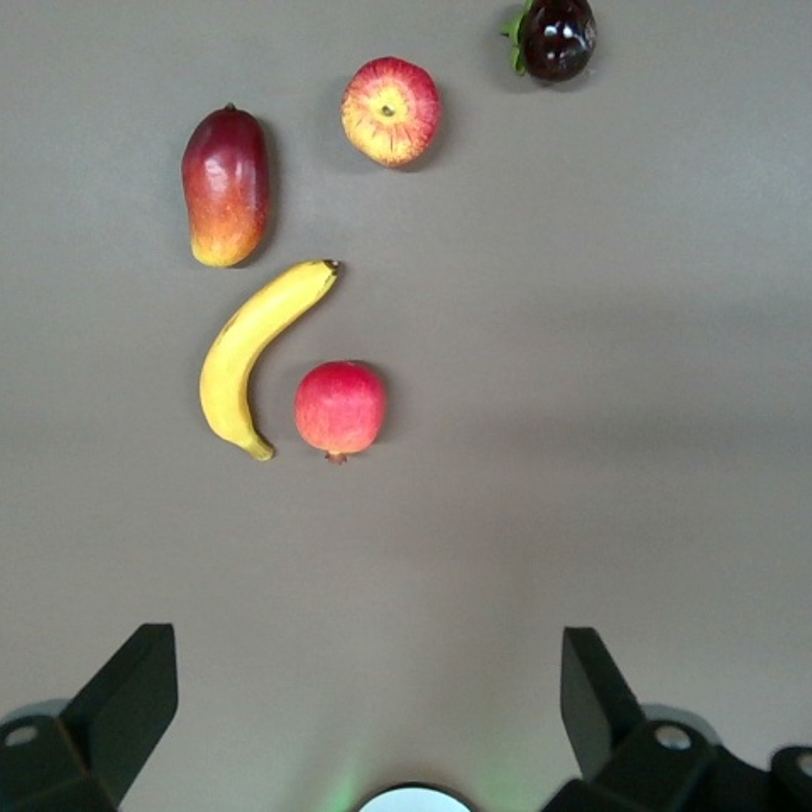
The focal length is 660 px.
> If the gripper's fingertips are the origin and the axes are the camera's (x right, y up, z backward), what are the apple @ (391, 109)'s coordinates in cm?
[-0.3, 28.4, -31.1]
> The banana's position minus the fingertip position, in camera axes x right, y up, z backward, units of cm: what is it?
[-10.8, 14.5, -38.0]
